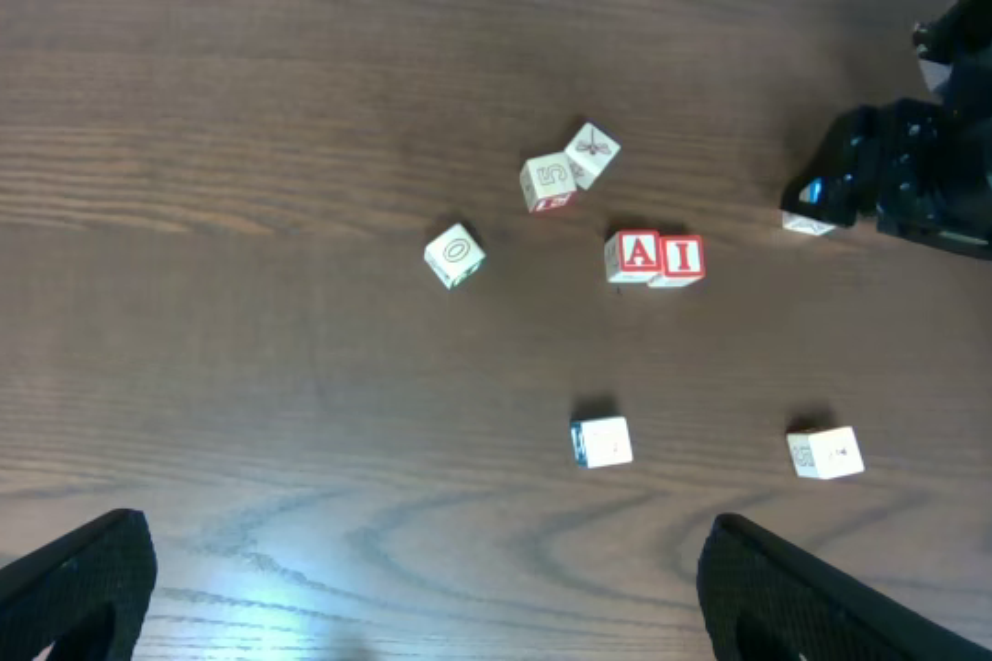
Question: Determine how far the end effector tips are from the cube located at (603, 448). Give it in millimeters. A rough figure will do. Write numbers in words.
Answer: three hundred twenty-four millimetres

Question: Is the separation between the block located at (827, 458) and the tool tip below 620 millimetres?
Answer: yes

